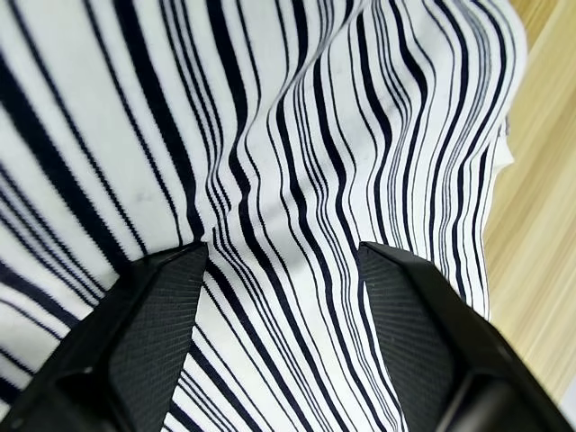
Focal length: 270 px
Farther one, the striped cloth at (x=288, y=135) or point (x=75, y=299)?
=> The striped cloth at (x=288, y=135).
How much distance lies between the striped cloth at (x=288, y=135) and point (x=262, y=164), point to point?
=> 1.5 cm.
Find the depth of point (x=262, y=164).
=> 10.0 cm.
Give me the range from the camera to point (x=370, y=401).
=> 17.0 cm.
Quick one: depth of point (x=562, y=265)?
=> 29.4 cm.
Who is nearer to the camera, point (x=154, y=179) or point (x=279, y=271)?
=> Point (x=154, y=179).
